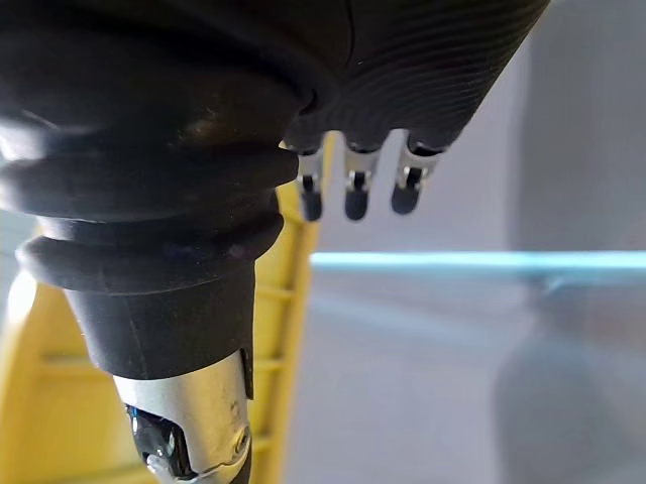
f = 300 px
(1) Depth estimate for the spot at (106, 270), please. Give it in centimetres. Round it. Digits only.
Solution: 6
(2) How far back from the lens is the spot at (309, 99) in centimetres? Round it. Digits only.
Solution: 6
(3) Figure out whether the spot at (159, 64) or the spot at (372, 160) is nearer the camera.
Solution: spot at (159, 64)
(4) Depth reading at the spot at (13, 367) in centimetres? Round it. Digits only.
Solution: 14
